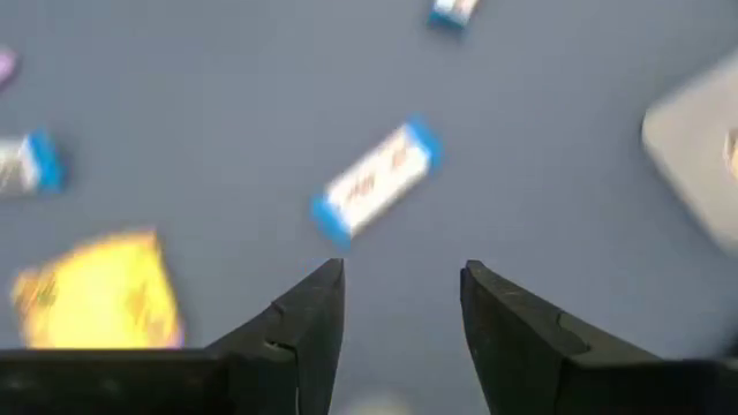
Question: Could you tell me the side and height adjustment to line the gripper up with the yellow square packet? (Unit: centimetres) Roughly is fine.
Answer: 17 cm to the left, then 7 cm down

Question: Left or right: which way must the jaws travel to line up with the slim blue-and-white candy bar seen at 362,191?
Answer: Left

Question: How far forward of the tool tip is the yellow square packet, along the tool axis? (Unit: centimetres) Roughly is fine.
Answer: About 9 cm

